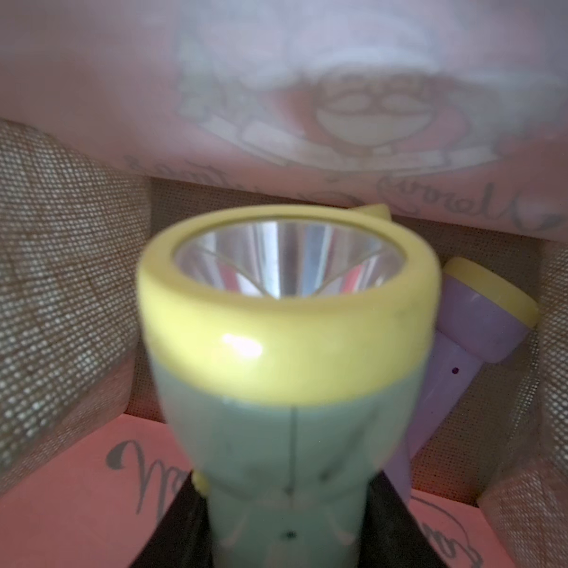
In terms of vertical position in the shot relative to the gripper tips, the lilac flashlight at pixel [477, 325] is further up.
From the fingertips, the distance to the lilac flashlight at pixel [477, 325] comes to 10.4 centimetres.
